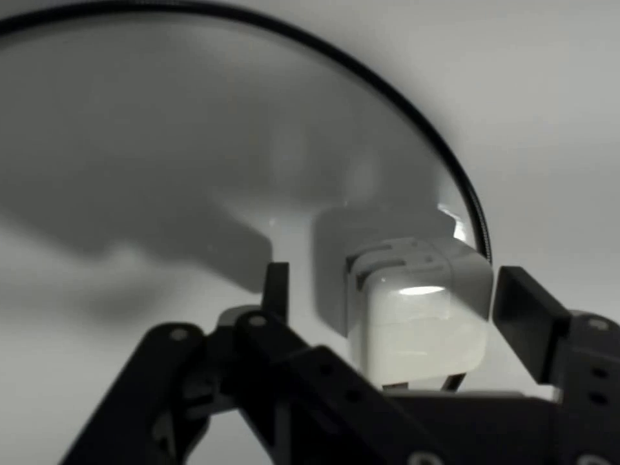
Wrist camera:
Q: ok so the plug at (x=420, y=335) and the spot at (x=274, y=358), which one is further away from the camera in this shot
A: The plug at (x=420, y=335).
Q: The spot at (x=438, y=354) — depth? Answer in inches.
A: 6.6in.
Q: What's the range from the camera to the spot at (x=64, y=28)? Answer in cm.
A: 13.7cm.
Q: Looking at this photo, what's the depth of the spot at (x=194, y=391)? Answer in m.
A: 0.110m.
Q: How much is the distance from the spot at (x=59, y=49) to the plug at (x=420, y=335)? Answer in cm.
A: 14.4cm.
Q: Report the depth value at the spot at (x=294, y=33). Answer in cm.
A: 14.9cm.
